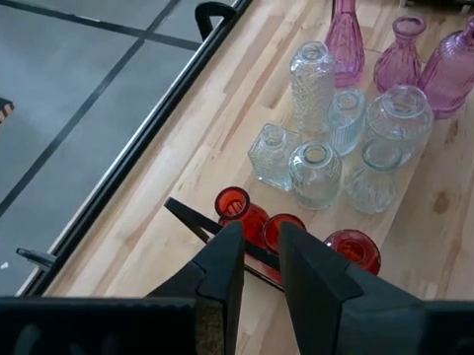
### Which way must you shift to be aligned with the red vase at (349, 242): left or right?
right

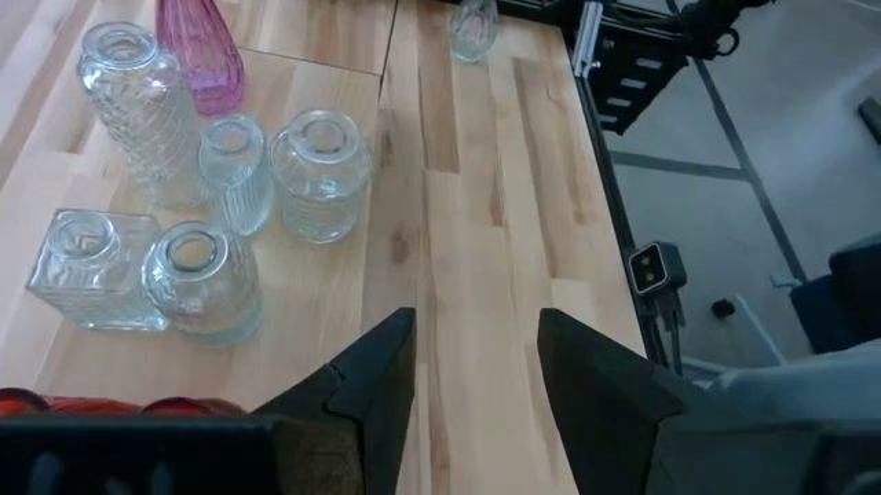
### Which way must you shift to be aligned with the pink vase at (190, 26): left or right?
left

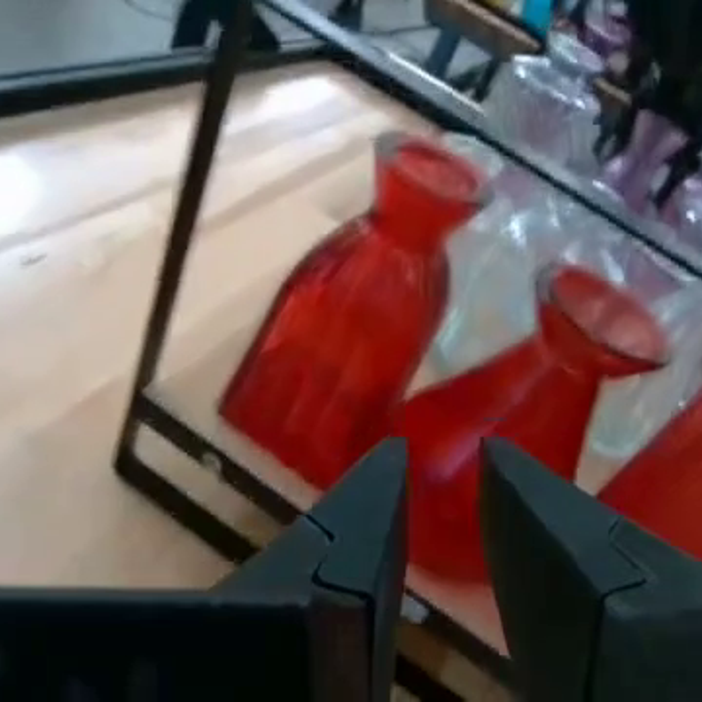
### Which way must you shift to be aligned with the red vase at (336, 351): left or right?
left

